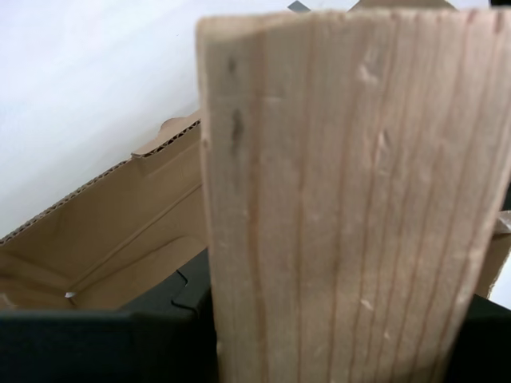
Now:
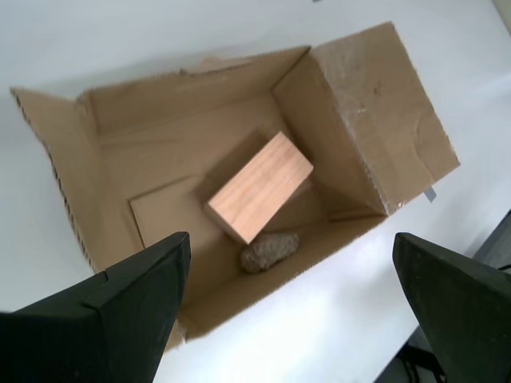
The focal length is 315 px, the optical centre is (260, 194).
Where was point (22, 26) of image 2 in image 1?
out of view
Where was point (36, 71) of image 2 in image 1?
out of view
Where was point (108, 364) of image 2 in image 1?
on the gripper
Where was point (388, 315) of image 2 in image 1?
out of view
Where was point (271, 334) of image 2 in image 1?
out of view
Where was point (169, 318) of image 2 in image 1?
on the gripper
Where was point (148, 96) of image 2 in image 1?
[104, 208]
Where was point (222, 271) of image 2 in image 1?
out of view
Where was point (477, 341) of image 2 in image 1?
on the gripper
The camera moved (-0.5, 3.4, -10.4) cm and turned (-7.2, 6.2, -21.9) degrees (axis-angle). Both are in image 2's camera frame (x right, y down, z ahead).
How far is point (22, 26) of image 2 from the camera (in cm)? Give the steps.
Match in image 1: out of view, so can't triangulate
Estimated depth ≈ 32.0 cm
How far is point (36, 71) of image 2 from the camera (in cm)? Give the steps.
Match in image 1: out of view, so can't triangulate
Estimated depth ≈ 31.7 cm
